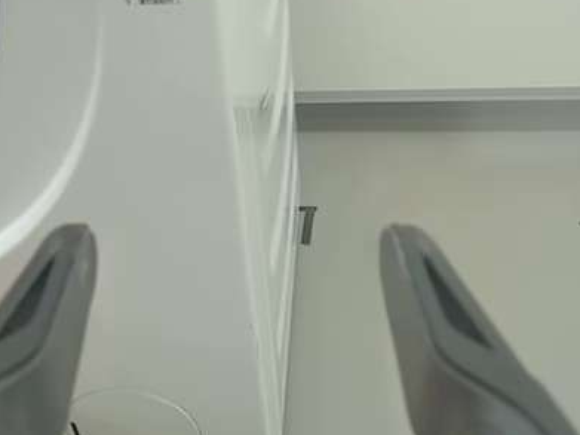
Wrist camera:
depth reading for the point at x=9, y=27 ... 39.2 centimetres
the point at x=25, y=11 camera range ... 38.7 centimetres
the point at x=97, y=112 vs the point at x=335, y=3 nearer ... the point at x=97, y=112
distance from camera to the point at x=24, y=178 ... 44.3 centimetres
camera range to the point at x=429, y=337 ... 10.2 centimetres
spatial distance the point at x=335, y=3 to the point at x=24, y=178 ... 63.9 centimetres
range to the point at x=224, y=186 ... 42.8 centimetres
line length the point at x=9, y=27 to the point at x=224, y=186 ... 15.0 centimetres
